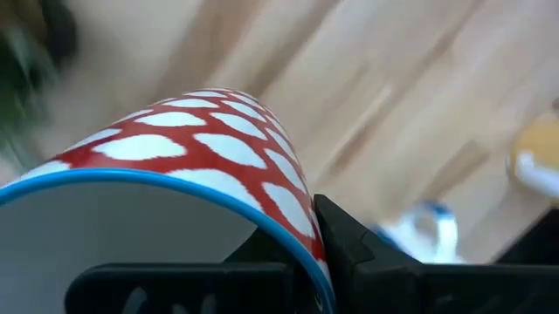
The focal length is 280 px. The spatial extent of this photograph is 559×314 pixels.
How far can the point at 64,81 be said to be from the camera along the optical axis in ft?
0.76

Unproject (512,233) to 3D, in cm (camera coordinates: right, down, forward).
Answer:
(25.5, 8.1, 30.9)

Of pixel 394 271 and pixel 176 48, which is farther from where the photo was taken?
pixel 176 48

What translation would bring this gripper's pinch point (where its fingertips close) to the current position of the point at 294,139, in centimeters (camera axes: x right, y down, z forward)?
(0.2, -3.7, 15.2)

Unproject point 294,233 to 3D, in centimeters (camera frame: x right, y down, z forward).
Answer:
(0.3, 1.6, 6.1)

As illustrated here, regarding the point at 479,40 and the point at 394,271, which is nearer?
the point at 394,271

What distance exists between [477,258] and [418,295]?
0.36 metres

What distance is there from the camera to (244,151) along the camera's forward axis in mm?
77

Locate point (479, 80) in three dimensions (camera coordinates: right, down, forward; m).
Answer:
(0.184, -0.074, 0.261)

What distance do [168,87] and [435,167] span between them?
26.3 cm

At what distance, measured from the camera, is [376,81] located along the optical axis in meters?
0.25

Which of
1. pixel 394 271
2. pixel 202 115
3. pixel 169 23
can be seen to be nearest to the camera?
pixel 394 271

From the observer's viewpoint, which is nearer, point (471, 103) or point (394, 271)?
point (394, 271)

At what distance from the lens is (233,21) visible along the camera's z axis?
231 mm

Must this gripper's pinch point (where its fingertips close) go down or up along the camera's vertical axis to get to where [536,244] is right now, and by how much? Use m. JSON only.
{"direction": "down", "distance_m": 0.075}

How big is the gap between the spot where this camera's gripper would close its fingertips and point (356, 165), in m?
0.18

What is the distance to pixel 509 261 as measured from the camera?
0.32 m

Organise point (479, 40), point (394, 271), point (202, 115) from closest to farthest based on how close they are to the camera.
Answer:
point (394, 271) → point (202, 115) → point (479, 40)

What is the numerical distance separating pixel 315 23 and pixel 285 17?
2.6 cm

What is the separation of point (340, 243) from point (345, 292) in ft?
0.04

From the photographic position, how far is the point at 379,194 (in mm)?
284

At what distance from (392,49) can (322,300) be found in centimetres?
24.1

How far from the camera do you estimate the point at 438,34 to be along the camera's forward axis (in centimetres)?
24.7

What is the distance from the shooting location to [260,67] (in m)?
0.24

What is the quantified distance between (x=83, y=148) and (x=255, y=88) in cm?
19.4

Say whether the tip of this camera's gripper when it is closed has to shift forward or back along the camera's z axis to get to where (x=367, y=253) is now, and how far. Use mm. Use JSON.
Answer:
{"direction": "back", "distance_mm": 47}

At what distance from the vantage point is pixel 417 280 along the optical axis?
0.04 meters
